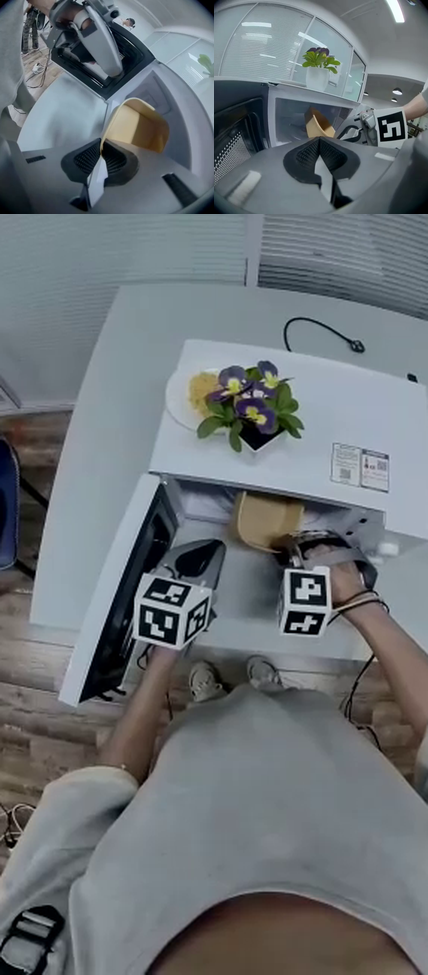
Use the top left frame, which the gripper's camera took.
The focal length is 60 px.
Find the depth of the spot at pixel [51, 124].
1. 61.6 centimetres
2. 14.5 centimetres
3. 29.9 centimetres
2
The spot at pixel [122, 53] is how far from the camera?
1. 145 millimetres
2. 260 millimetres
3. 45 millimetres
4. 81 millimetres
1
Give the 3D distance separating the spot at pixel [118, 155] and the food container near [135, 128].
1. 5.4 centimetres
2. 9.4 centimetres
2
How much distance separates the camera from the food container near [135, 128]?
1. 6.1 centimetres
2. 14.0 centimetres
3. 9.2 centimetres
2
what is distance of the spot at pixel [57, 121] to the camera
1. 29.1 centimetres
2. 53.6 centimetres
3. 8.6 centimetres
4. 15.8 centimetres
4
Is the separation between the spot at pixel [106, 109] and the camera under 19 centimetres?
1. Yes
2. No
2
